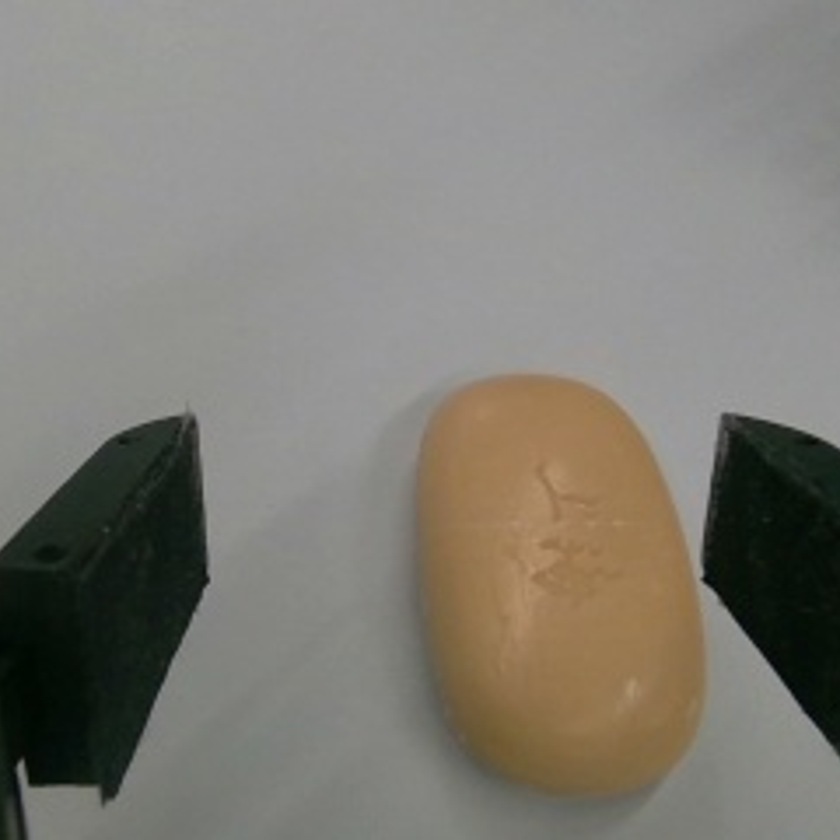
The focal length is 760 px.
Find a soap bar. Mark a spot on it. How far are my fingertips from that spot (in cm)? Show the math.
Where the fingertips would meet: at (439, 470), depth ≈ 11.4 cm
Soap bar: at (558, 579), depth ≈ 15.1 cm
Forward = object depth − fingertip depth = 15.1 − 11.4 = 3.7 cm
Right of the fingertips ≈ 2.7 cm
Down from the fingertips ≈ 2.4 cm
Distance = √(forward² + right² + down²) = √(3.7² + 2.7² + 2.4²) = 5.2 cm
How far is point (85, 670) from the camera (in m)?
0.068
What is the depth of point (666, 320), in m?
0.220
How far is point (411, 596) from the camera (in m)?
0.172
